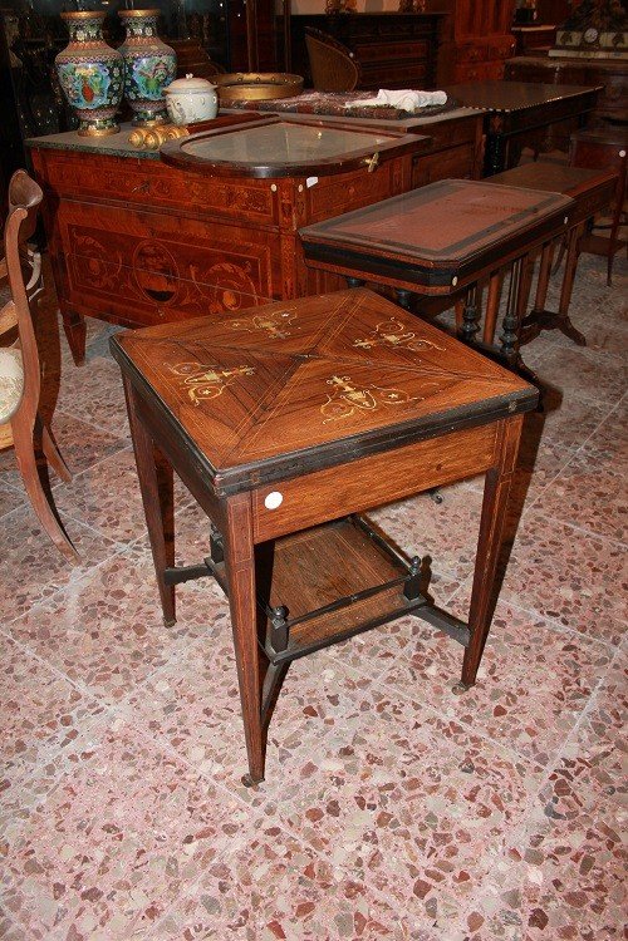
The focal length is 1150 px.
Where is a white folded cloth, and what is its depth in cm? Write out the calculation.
Pixel: (401, 99)
Endpoints: (347, 102), (446, 97)
Span in pixels = sqrt((446 - 347)**2 + (102 - 97)**2) = 99 px
Real span ~ 30.6 cm
Depth = focal length * real span / span in pixels = 1150 * 30.6 / 99 = 355.5 cm
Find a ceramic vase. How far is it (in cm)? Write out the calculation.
Pixel: (91, 73)
Endpoints: (81, 10), (101, 134)
Span in pixels = sqrt((101 - 81)**2 + (134 - 10)**2) = 126 px
Real span ~ 37.2 cm
Depth = focal length * real span / span in pixels = 1150 * 37.2 / 126 = 339.5 cm
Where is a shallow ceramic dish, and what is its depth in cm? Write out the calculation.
Pixel: (258, 85)
Endpoints: (216, 87), (302, 84)
Span in pixels = sqrt((302 - 216)**2 + (87 - 84)**2) = 86 px
Real span ~ 28.8 cm
Depth = focal length * real span / span in pixels = 1150 * 28.8 / 86 = 385.1 cm
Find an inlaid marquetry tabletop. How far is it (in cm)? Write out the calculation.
Pixel: (313, 384)
Endpoints: (136, 380), (531, 388)
Span in pixels = sqrt((531 - 136)**2 + (388 - 380)**2) = 395 px
Real span ~ 76.7 cm
Depth = focal length * real span / span in pixels = 1150 * 76.7 / 395 = 223.3 cm
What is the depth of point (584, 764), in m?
2.437
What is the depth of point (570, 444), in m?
3.383
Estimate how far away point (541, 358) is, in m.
3.927
